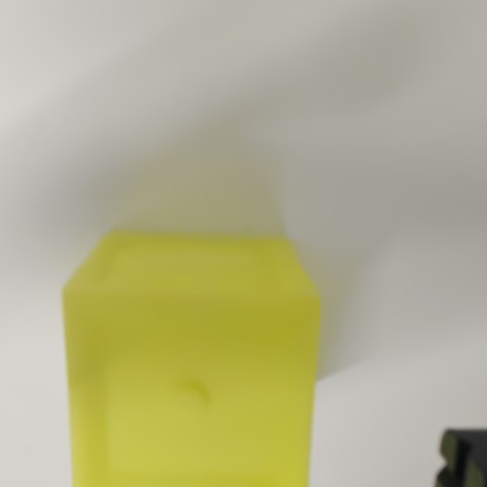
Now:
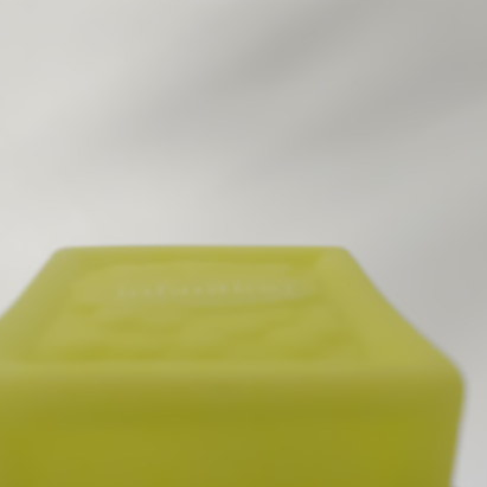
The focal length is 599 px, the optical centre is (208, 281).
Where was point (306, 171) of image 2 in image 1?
[380, 296]
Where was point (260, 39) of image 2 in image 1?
[300, 33]
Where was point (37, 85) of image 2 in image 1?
out of view
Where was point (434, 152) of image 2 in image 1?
out of view
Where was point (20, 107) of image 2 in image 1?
out of view
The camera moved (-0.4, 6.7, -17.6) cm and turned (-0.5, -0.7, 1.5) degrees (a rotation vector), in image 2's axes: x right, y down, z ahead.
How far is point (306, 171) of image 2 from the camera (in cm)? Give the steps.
Same point in image 1: (380, 296)
Lens distortion: small
Without the rotation = (380, 296) rotated by (0.5, 0.7, -1.5) degrees = (388, 286)
Shift in y = 286 − 171 = 115 px
Pixels from centre = 286 − 281 = 5 px
Depth = (focal length × move down − pixels from centre × move ahead) / shift = (599 × 6.7 − 5 × (-17.6)) / 115 = (4013.3 − (-88)) / 115 = 4101.3 / 115 = 35.7 cm
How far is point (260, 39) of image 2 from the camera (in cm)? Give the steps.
Same point in image 1: (300, 33)
Lens distortion: small
Without the rotation = (300, 33) rotated by (0.5, 0.7, -1.5) degrees = (301, 24)
Shift in x = 301 − 260 = 41 px
Pixels from centre = 301 − 208 = 93 px
Depth = (focal length × move right − pixels from centre × move ahead) / shift = (599 × (-0.4) − 93 × (-17.6)) / 41 = (-239.6 − (-1636.8)) / 41 = 1397.2 / 41 = 34.1 cm
